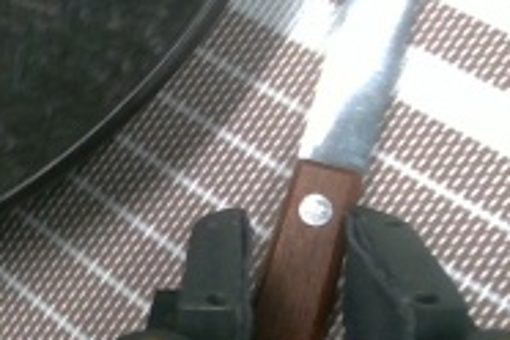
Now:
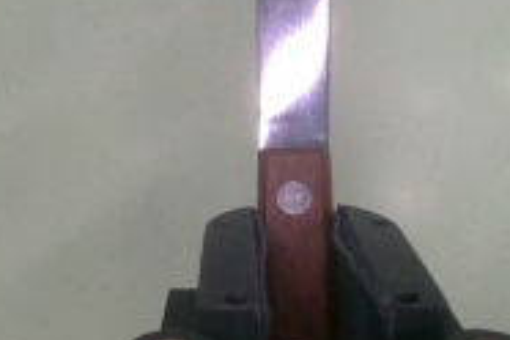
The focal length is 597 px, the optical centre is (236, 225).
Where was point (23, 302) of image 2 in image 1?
out of view
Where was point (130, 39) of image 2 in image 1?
out of view
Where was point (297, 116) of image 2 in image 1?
moved
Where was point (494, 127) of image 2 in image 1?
out of view
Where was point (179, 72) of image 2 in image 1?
out of view
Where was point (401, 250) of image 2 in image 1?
on the gripper
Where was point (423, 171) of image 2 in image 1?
out of view
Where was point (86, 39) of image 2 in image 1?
out of view
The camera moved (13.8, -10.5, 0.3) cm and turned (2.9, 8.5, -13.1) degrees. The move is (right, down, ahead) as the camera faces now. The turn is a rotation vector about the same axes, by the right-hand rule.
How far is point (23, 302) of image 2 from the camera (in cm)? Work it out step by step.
Match in image 1: out of view, so can't triangulate
Estimated depth ≈ 13.9 cm
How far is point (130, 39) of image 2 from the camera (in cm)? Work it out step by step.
Match in image 1: out of view, so can't triangulate
Estimated depth ≈ 15.7 cm
